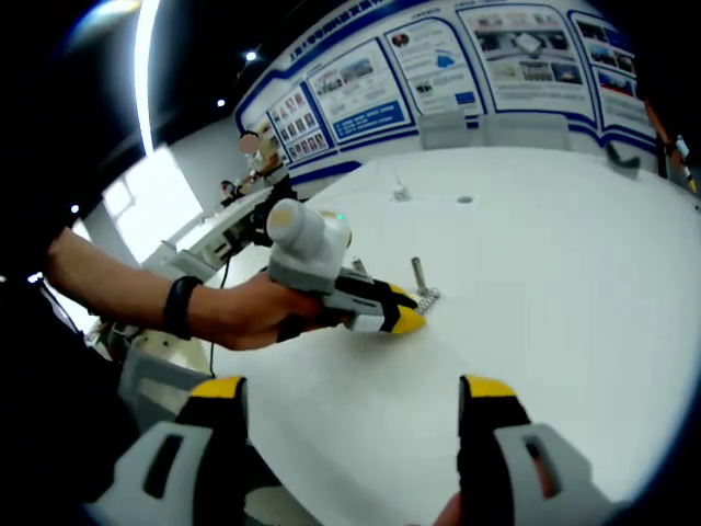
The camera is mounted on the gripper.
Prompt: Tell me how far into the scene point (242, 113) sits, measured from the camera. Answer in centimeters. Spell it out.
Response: three hundred twenty-six centimetres

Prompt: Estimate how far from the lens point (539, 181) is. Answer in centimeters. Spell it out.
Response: forty-two centimetres

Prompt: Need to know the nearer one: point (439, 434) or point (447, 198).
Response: point (439, 434)

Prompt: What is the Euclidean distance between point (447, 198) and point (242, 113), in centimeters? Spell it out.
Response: four hundred sixty-two centimetres

